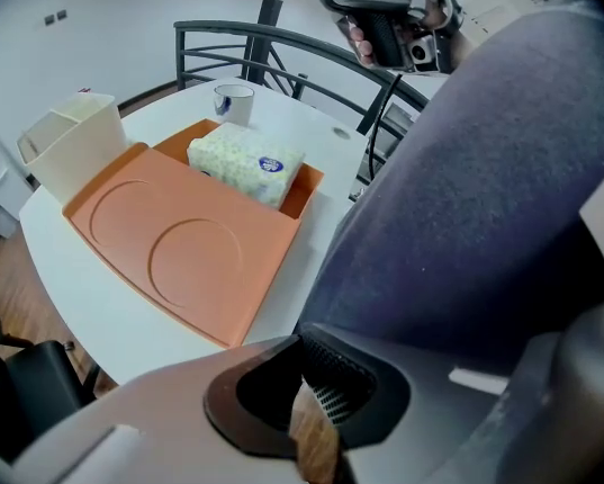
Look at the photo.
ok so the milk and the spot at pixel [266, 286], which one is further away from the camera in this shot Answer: No milk in this image.
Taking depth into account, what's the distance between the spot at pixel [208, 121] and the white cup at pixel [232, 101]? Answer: 2.1 in.
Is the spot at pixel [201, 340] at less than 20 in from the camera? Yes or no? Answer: Yes.
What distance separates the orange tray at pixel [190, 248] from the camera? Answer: 5.2 in.
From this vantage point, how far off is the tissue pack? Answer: 6.8 in.
